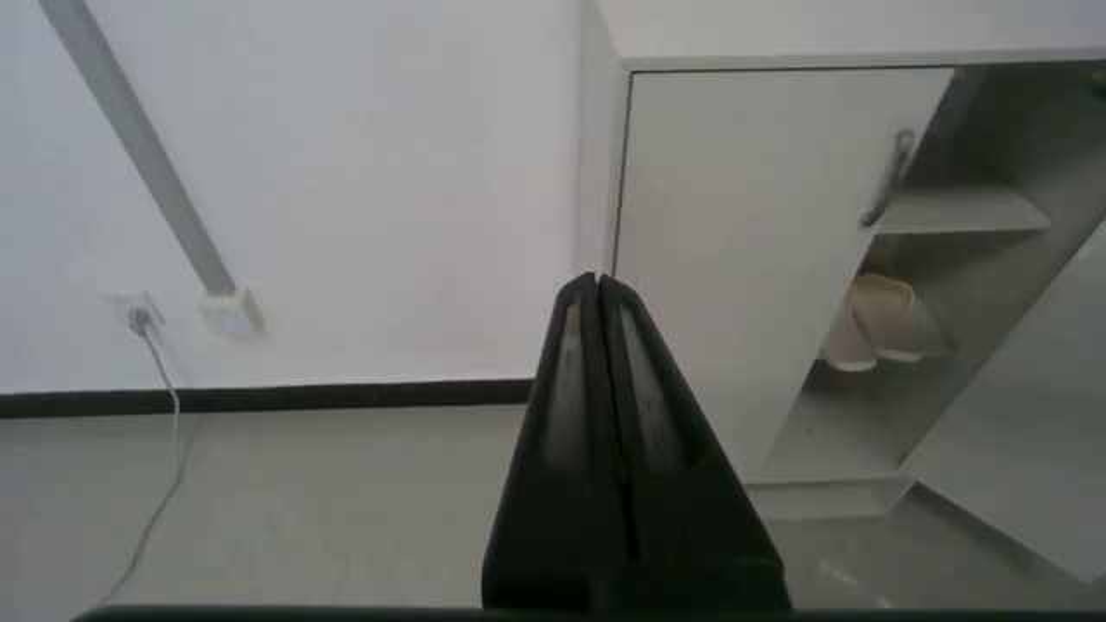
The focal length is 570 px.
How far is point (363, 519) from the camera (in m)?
1.02
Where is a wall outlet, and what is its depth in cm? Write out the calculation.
Position in the image: (232, 313)
Endpoints: (206, 321), (259, 311)
Span in pixels = √((259 - 206)² + (321 - 311)²) = 54 px
True span ≈ 8.9 cm
Depth = focal length × true span / span in pixels = 570 × 8.9 / 54 = 93.9 cm
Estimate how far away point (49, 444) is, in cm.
113.1
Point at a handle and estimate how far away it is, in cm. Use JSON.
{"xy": [904, 139], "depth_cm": 47.3}
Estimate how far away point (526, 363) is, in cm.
107.6
